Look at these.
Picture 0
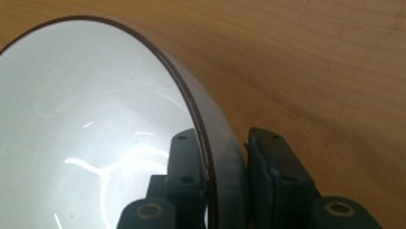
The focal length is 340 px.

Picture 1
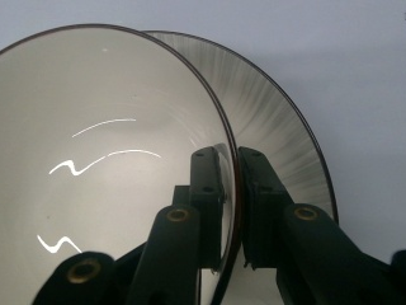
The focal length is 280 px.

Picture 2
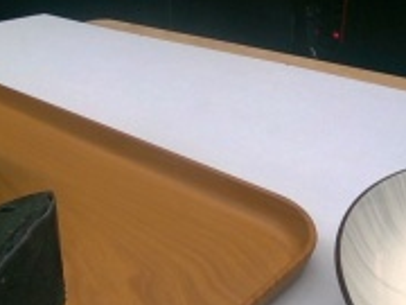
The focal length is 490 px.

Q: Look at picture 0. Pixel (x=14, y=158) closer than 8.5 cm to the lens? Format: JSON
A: {"estimate": false}
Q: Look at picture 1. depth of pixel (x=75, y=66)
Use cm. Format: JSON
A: {"estimate_cm": 13.1}
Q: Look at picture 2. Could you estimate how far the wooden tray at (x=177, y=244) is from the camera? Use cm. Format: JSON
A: {"estimate_cm": 21.5}
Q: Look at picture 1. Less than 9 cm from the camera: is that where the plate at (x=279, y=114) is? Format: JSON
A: {"estimate": false}
